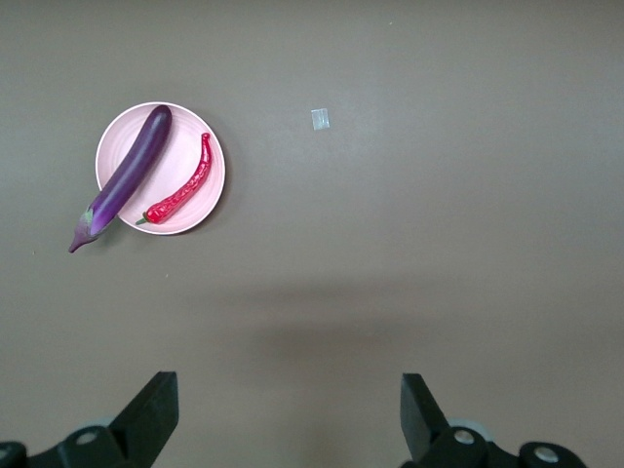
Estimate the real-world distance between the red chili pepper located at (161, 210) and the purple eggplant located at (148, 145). 97 mm
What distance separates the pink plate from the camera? 587 mm
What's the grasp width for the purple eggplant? 36 mm
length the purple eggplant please 238 mm
